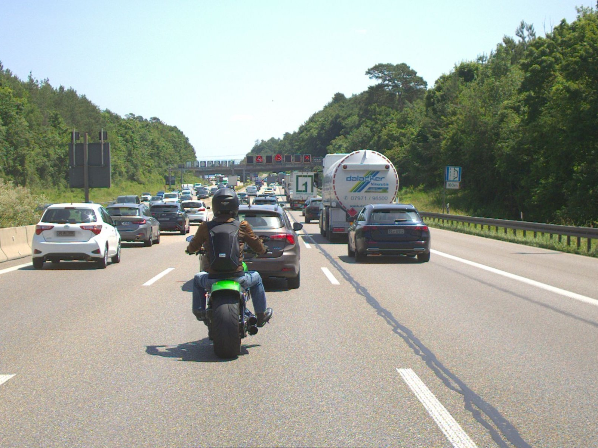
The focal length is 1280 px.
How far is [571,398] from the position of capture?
33.2 ft

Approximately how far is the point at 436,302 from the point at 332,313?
2602 millimetres

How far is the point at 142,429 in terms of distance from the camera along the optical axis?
27.9ft

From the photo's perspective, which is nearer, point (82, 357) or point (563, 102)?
point (82, 357)

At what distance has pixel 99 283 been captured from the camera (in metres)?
23.5

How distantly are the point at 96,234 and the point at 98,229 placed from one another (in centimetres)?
13

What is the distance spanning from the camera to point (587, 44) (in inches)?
2604

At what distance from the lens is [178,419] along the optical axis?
8.96 metres

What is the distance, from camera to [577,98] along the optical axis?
2685 inches

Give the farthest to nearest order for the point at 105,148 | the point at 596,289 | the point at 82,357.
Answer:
1. the point at 105,148
2. the point at 596,289
3. the point at 82,357

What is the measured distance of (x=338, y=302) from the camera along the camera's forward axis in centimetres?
1938

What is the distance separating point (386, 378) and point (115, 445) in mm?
3679

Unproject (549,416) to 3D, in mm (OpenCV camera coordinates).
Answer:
(1786, 1364, 9168)

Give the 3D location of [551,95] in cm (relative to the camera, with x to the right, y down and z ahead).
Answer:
(1548, -786, 7899)

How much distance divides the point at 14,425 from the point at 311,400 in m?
2.34

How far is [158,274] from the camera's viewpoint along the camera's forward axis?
2610cm

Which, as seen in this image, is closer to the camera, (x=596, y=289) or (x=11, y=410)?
(x=11, y=410)

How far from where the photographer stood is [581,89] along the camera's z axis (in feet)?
221

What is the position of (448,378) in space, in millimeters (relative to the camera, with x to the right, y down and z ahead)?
(1304, 1342, 11216)

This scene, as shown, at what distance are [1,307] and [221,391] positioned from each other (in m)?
8.91

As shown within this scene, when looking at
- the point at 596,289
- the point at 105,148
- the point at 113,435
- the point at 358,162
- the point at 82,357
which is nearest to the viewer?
the point at 113,435

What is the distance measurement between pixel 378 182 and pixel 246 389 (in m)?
35.5
